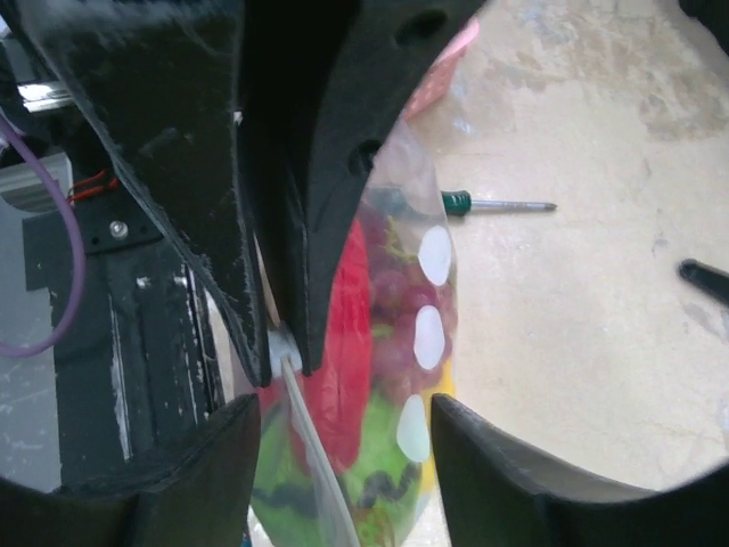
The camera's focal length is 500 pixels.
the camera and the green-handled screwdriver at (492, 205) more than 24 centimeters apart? Yes
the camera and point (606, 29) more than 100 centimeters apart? No
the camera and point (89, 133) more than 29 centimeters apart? Yes
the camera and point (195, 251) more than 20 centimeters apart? No
